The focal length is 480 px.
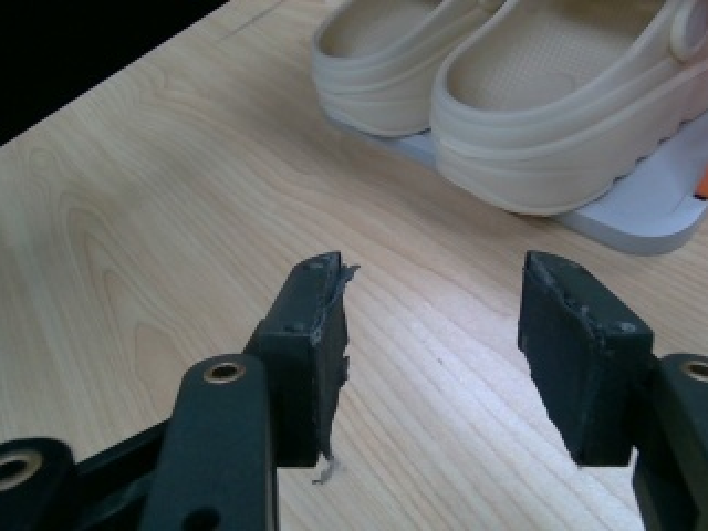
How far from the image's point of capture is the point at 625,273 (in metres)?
0.194

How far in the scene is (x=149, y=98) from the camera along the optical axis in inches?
17.15

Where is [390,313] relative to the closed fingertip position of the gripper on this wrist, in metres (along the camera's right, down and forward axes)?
(-0.001, 0.015, 0.110)

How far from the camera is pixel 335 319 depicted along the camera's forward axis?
8.7 centimetres

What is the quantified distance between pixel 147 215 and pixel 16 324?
98mm

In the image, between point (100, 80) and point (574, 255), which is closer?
point (574, 255)

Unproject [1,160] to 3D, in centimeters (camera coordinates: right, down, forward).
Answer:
(-31.2, -9.4, 45.3)

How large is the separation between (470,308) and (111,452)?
6.49 inches

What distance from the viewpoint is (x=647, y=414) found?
68 mm

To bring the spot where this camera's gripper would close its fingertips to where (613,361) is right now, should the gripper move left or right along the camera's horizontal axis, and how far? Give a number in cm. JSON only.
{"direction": "right", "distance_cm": 2.0}

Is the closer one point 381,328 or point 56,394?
point 381,328

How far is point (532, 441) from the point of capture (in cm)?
16.8

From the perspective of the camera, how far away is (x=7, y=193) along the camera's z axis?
411 mm

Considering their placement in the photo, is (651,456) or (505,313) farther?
(505,313)

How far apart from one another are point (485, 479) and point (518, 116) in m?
0.133

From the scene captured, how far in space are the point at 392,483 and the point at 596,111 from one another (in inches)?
6.27

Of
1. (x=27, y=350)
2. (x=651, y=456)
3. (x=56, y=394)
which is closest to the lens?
(x=651, y=456)

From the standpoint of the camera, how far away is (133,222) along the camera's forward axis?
13.02 inches

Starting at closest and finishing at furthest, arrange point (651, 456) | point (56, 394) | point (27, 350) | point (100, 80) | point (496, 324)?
point (651, 456)
point (496, 324)
point (56, 394)
point (27, 350)
point (100, 80)

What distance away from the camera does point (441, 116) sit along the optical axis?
0.659 ft

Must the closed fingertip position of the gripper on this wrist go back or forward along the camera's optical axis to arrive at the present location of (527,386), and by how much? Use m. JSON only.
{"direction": "forward", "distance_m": 0.069}

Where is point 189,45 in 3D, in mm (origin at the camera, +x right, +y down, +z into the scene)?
(-159, -214, 481)

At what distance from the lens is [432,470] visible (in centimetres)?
17.5

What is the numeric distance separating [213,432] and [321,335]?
0.074 ft

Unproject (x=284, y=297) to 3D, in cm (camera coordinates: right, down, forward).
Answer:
(-1.2, 0.6, 8.6)

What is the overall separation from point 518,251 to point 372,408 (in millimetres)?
97

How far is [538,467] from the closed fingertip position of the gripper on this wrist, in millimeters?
94
